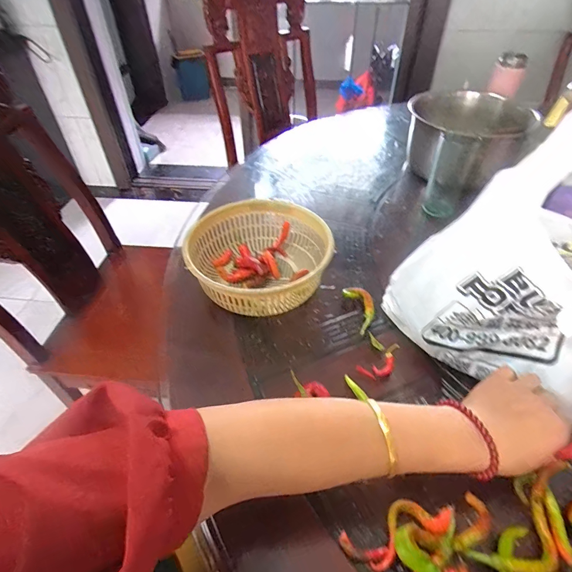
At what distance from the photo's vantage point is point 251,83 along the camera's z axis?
140.2 centimetres

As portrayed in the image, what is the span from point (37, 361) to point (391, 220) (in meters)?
0.82

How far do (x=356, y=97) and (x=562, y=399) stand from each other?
7.506 ft

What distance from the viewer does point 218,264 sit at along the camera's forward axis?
1.823ft

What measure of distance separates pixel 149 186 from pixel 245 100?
1059 millimetres

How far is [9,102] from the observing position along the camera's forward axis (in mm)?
844

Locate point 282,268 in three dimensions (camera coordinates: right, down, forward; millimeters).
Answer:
(-5, -26, 556)

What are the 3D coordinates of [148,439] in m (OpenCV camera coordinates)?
(-0.078, 0.087, 0.210)

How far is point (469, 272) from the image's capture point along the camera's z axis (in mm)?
364

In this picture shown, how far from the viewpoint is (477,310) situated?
1.234ft

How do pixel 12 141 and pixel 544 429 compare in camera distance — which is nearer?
pixel 544 429

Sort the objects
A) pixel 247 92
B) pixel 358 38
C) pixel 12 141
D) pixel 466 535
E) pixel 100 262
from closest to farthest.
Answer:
pixel 466 535, pixel 12 141, pixel 100 262, pixel 247 92, pixel 358 38

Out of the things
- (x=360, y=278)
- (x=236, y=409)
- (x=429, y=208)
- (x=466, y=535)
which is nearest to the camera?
(x=236, y=409)

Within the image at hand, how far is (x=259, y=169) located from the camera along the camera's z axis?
2.574ft

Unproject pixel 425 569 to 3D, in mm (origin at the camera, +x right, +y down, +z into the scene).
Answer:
(105, 215, 279)

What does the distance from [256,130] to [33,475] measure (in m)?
1.78

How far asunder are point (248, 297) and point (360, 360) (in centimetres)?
15.7

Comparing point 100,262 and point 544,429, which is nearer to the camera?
point 544,429

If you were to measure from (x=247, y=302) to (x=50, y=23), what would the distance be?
1.82 m

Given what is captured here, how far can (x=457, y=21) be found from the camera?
1573 millimetres

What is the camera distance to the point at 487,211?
356 mm

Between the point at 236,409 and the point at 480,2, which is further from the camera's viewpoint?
the point at 480,2

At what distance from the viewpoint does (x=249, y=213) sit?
57.0cm
